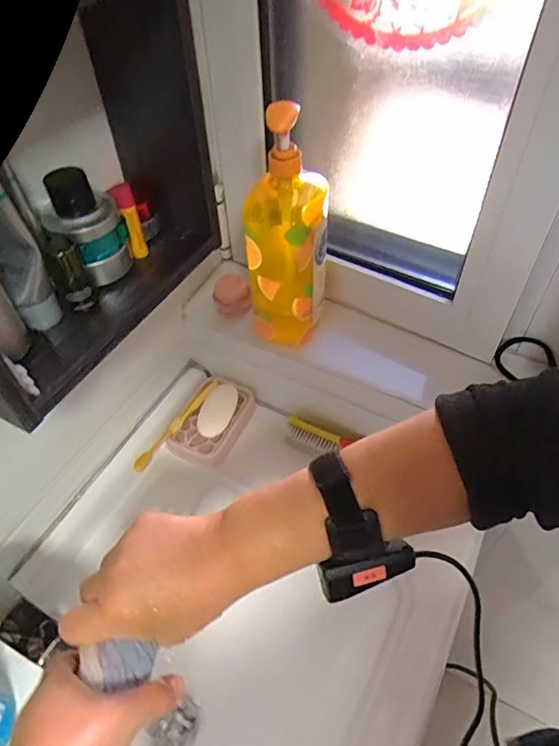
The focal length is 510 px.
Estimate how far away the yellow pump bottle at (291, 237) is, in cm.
59.8
